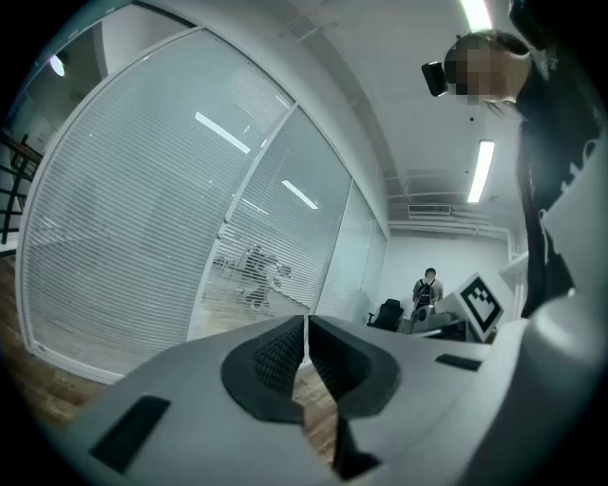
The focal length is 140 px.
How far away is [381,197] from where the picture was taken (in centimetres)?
317.3

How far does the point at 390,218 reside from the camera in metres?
3.835

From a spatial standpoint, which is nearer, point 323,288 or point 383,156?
point 323,288

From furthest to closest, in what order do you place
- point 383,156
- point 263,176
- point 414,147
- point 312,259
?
point 383,156 > point 414,147 > point 312,259 > point 263,176

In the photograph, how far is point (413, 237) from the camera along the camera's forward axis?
3.577 m

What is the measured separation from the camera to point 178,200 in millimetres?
655

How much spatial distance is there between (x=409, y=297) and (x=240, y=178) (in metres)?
4.186

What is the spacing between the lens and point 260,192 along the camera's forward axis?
106.0cm

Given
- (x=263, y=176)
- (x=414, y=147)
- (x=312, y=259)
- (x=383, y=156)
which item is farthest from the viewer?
(x=383, y=156)

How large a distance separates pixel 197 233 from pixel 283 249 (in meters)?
0.709

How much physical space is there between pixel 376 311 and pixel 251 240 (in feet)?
11.960

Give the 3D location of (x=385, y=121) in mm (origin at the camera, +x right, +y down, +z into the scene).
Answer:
(1536, -2355, 2040)

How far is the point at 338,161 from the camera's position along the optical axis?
1.797 meters

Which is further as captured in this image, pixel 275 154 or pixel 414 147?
pixel 414 147

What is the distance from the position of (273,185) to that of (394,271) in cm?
379.1

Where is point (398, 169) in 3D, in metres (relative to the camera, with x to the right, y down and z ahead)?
(2.235, -1.772, 2.860)

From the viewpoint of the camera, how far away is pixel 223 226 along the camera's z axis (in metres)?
0.878

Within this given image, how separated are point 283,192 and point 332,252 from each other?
3.382 ft

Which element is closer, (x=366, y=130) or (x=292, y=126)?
(x=292, y=126)

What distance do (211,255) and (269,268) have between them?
0.482m

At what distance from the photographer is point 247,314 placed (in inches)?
41.19

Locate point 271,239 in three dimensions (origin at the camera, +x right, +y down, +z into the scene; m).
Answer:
(-0.284, -0.029, 1.176)

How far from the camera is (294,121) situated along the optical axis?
3.923ft
